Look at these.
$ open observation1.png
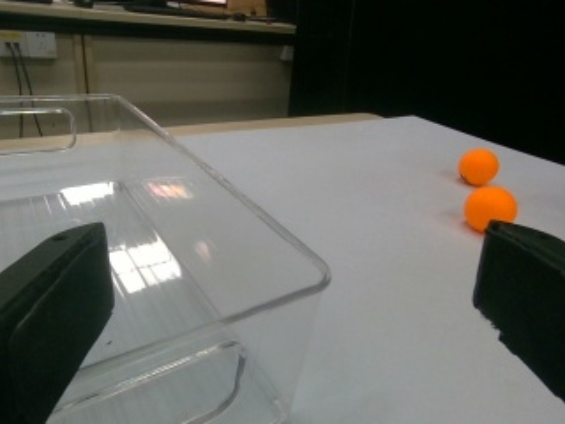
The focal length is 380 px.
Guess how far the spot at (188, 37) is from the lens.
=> 1.44 m
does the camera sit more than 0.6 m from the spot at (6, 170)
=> No
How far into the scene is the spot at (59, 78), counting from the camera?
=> 1.31 m
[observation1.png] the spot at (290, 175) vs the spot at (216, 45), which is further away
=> The spot at (216, 45)
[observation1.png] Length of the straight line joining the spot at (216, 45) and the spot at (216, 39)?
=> 0.12 m
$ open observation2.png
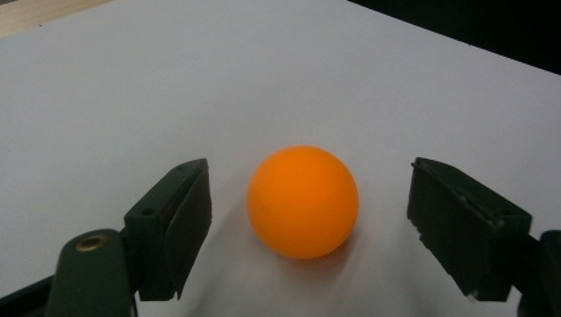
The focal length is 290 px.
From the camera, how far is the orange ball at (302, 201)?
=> 0.09 m
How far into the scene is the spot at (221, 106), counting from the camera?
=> 0.16 m
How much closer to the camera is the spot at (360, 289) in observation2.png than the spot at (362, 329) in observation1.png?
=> 0.12 m
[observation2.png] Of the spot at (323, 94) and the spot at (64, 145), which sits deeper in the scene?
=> The spot at (323, 94)
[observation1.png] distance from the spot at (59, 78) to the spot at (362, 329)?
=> 1.48 m
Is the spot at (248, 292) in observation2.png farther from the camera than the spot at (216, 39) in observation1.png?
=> No
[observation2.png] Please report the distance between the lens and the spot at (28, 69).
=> 0.17 m
